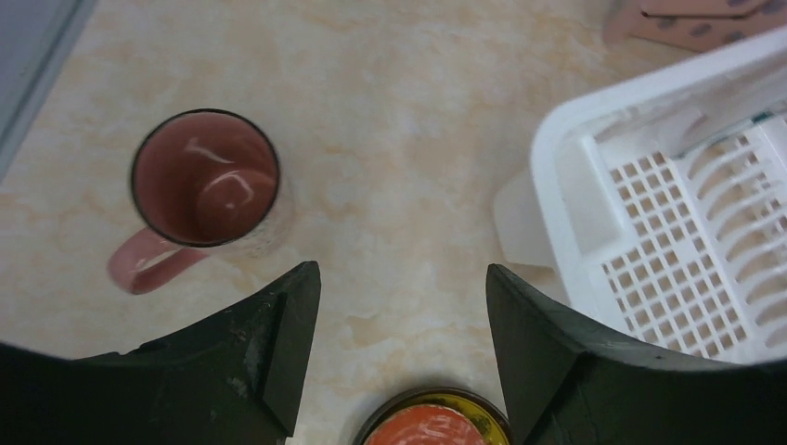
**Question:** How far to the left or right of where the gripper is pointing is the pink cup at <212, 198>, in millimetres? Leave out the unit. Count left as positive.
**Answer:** 164

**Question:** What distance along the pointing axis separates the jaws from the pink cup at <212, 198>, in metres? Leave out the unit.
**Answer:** 0.159

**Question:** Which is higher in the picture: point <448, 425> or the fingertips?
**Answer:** the fingertips

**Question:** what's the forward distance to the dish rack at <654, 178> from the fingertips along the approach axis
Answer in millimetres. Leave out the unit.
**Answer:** 227

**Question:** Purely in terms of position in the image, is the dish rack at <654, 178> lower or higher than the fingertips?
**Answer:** higher

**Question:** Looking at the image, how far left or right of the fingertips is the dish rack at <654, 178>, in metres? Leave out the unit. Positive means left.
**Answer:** -0.270

